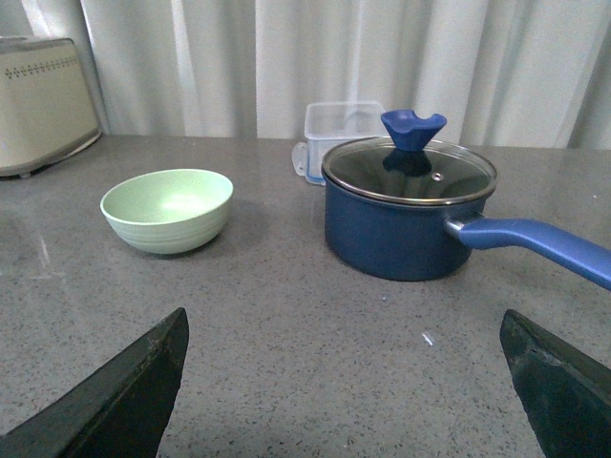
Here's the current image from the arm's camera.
Q1. Looking at the image, how far left or right of the fingertips is the green bowl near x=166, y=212? Tell me briefly.
A1. 7.0 inches left.

Q2. How far is the green bowl from me, looking through this camera? Tell me briefly.
A2. Roughly 18.1 inches from the viewpoint.

